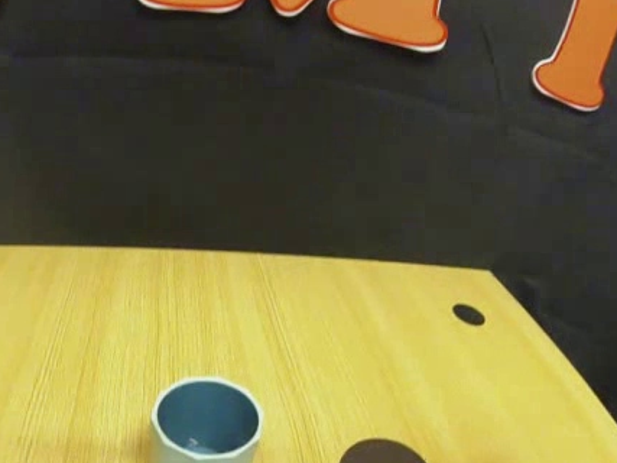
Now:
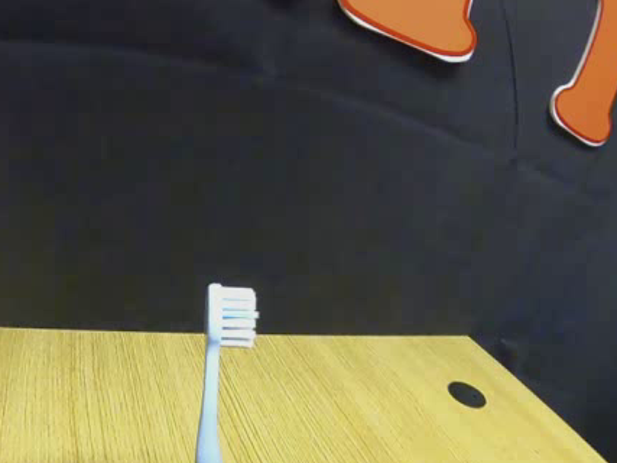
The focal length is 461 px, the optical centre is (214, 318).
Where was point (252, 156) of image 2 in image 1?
[281, 131]
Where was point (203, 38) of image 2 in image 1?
[235, 56]
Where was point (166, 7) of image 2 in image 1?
[208, 31]
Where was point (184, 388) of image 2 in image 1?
[238, 294]
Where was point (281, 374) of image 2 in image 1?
[313, 286]
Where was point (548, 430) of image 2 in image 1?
[540, 353]
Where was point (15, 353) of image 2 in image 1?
[127, 265]
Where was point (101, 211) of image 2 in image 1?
[183, 171]
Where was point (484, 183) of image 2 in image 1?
[478, 142]
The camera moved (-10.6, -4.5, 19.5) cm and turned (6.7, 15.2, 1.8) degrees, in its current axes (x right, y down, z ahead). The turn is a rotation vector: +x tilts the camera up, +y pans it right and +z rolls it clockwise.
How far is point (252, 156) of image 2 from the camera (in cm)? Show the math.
Same point in image 1: (281, 131)
Lens distortion: too large to triangulate
Depth by eye ≈ 38.9 cm
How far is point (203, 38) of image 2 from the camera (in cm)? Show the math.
Same point in image 1: (235, 56)
Lens distortion: too large to triangulate
Depth by eye ≈ 30.6 cm
